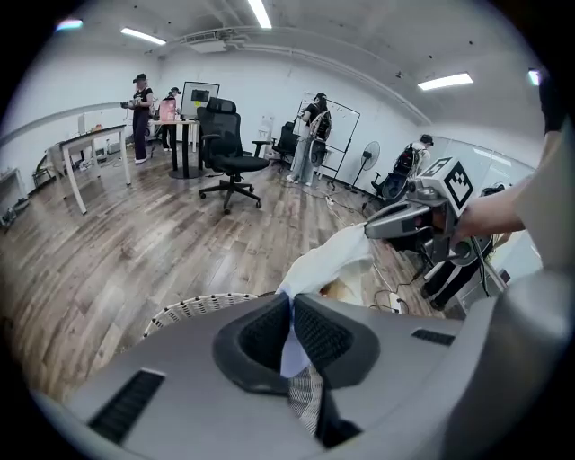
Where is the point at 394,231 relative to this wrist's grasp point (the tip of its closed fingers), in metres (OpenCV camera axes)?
(0.145, -0.051, 0.054)

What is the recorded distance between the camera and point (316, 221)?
1527 millimetres

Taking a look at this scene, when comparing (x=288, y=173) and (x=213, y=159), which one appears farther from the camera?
(x=288, y=173)

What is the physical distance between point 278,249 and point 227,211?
59.3cm

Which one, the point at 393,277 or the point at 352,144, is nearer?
the point at 393,277

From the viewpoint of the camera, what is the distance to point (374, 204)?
3.094 m

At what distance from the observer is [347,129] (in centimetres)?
225.5

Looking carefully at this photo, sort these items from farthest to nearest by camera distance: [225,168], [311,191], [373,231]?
[311,191]
[225,168]
[373,231]

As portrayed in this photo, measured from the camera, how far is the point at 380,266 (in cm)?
120.4

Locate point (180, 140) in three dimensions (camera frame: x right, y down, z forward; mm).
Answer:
(-3294, -2738, 3039)

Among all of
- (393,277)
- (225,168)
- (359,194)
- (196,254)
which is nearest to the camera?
(196,254)

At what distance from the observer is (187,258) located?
727mm

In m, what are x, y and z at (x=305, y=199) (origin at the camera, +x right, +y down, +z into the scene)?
(0.253, -0.452, 1.943)

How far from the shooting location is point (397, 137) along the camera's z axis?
107.23 inches

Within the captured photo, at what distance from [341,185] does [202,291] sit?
382.4cm

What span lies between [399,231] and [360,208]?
2.600 meters

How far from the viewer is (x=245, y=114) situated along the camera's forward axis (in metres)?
2.746

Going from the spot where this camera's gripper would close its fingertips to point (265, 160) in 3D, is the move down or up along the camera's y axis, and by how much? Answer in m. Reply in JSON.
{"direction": "up", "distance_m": 0.737}

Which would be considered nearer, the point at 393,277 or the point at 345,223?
the point at 393,277

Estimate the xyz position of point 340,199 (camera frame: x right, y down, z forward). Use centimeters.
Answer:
(99.9, -58.9, 245.4)

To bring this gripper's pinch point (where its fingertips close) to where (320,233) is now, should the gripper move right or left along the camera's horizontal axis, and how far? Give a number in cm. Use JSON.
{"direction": "right", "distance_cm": 32.5}

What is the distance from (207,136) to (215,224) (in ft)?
2.302

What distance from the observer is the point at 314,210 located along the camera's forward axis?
1.733 metres

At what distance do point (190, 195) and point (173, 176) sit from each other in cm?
67.2

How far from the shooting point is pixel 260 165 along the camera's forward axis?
1.160 meters

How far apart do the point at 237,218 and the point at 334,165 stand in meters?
2.602

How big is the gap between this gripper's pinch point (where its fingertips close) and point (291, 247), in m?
0.974
